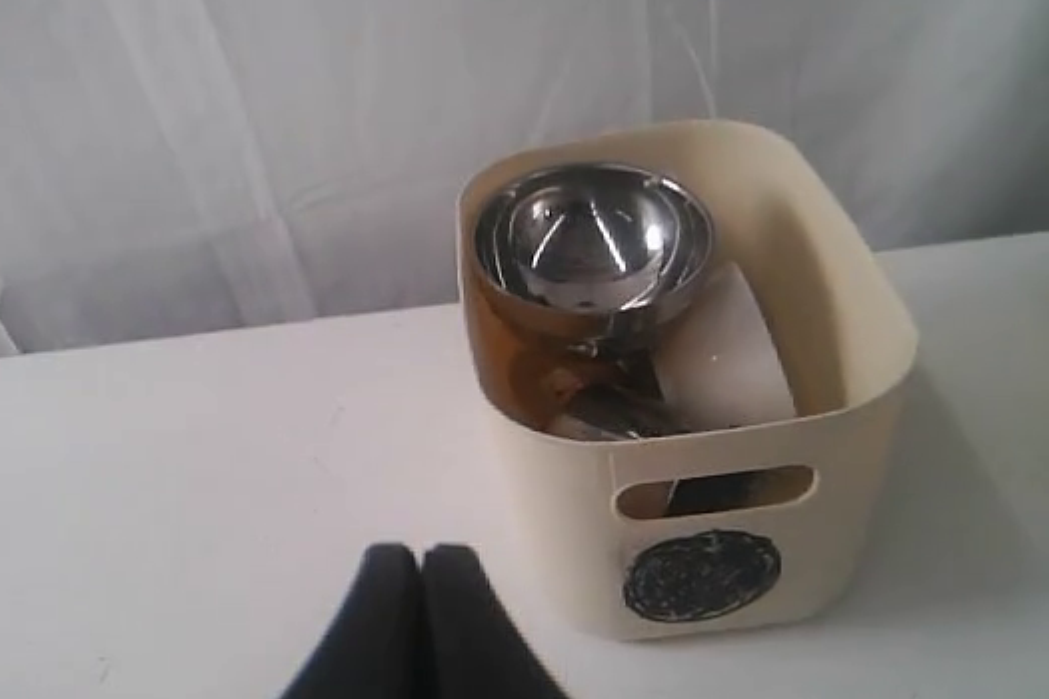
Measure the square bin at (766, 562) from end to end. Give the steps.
Physical span ~ 26.9 cm
Edges: (650, 126), (750, 626)
Span in pixels = sqrt((750 - 650)**2 + (626 - 126)**2) = 510 px
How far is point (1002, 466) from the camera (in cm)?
50.9
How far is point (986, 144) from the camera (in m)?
0.663
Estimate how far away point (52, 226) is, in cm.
76.1
